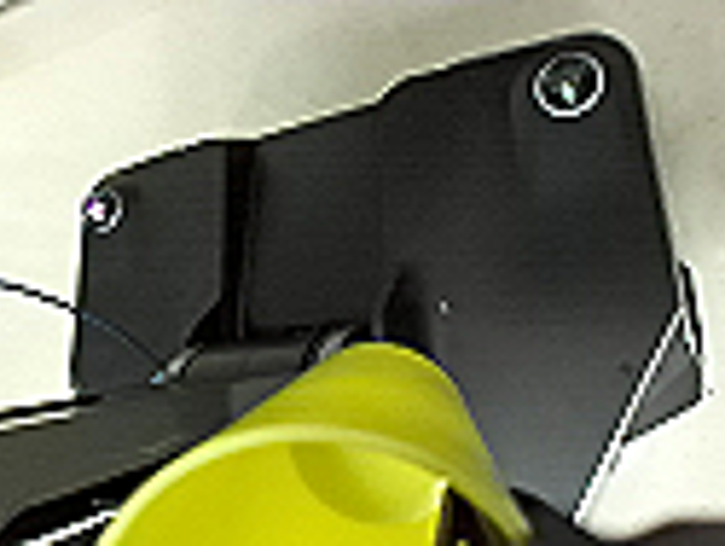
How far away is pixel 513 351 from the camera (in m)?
0.41

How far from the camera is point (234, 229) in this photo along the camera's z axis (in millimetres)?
590

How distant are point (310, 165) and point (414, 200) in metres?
0.17

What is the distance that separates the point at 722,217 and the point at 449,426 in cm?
63.6

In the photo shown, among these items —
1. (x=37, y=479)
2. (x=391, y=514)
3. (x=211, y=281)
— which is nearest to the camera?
(x=391, y=514)

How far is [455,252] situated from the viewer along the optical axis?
1.466 ft

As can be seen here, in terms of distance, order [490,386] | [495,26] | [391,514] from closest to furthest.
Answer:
[391,514] < [490,386] < [495,26]

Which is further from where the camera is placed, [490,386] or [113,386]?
[113,386]

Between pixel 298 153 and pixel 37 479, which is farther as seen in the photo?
pixel 298 153

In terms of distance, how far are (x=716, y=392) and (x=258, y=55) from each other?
0.88m

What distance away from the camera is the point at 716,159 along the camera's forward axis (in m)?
0.60

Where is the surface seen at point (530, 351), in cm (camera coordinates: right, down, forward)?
(13.2, 6.1, 40.1)

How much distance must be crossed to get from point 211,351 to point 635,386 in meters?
0.34

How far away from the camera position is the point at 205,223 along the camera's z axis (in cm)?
59.2

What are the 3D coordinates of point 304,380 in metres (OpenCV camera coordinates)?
(-0.016, 0.030, 0.150)

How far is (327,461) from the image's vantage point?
16.0 centimetres

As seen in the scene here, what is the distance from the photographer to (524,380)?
399 mm

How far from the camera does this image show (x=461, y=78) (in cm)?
47.6

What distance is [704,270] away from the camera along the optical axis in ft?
1.97

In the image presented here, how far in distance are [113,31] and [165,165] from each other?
67.1 centimetres

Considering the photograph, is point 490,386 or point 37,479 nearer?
point 37,479

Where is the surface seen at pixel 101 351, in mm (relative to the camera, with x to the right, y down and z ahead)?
(-299, 90, 630)

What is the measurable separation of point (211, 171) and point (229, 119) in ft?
1.32
